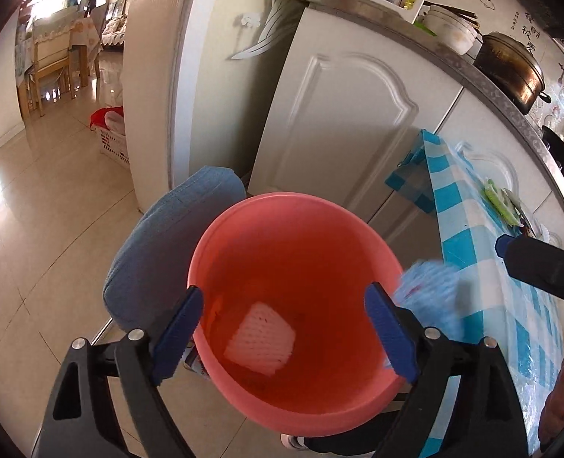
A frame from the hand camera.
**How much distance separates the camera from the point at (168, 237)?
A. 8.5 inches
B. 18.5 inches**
A

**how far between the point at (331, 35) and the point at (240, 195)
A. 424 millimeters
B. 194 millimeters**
A

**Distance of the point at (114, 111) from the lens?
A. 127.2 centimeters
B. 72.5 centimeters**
B

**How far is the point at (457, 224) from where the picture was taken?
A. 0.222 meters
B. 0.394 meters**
A

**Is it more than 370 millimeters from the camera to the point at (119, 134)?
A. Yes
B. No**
A

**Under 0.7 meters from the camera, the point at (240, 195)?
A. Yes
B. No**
A

